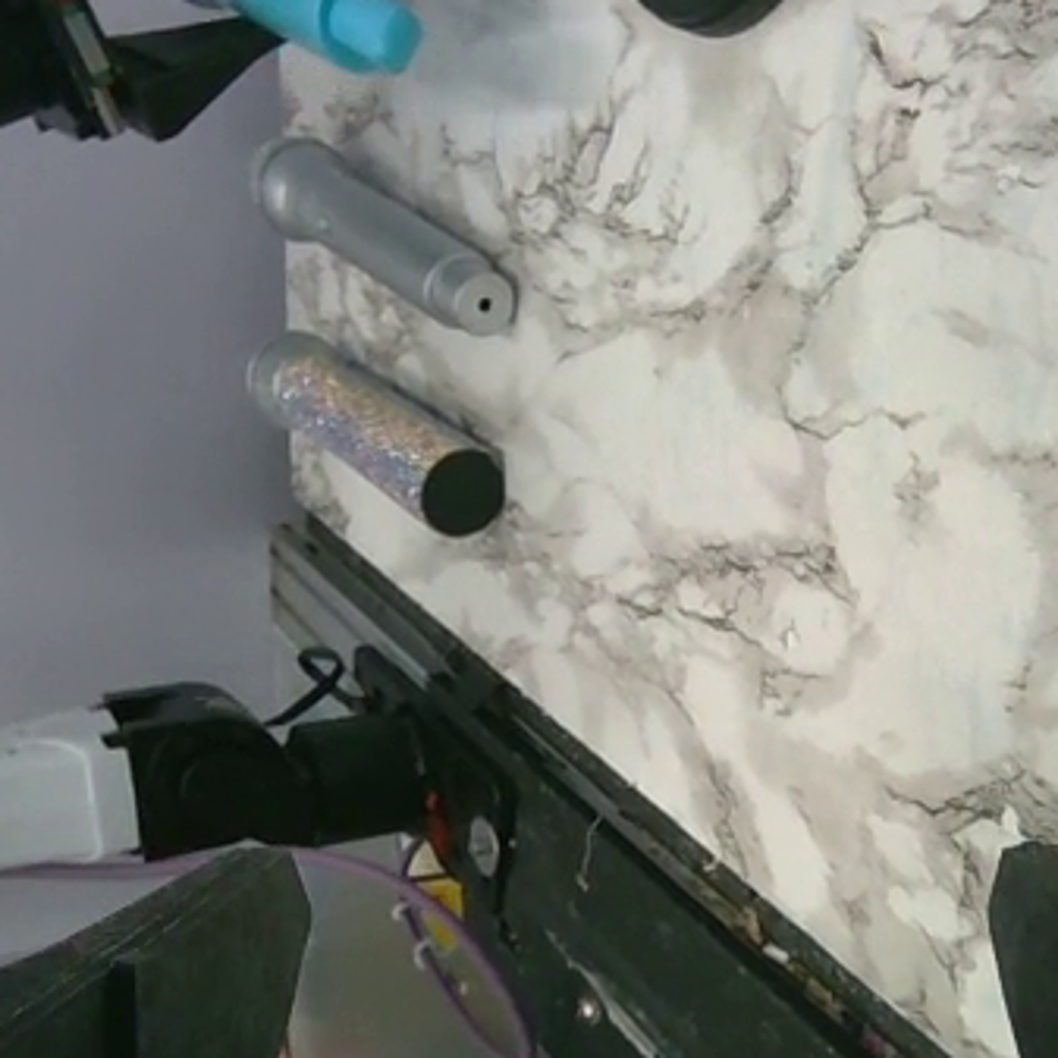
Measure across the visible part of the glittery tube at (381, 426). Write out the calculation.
Actual size: about 3.9 cm
Edges: (355, 468), (403, 394)
Size in the image = sqrt((403 - 355)^2 + (468 - 394)^2) = 88 px
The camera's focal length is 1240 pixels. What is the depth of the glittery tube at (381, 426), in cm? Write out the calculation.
Distance = focal length * actual size / size in the image = 1240 * 3.9 / 88 = 55.0 cm
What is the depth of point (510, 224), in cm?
47.7
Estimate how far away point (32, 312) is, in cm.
71.0
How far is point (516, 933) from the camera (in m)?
0.565
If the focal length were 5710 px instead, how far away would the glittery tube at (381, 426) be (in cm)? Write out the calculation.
Distance = focal length * actual size / size in the image = 5710 * 3.9 / 88 = 253.1 cm
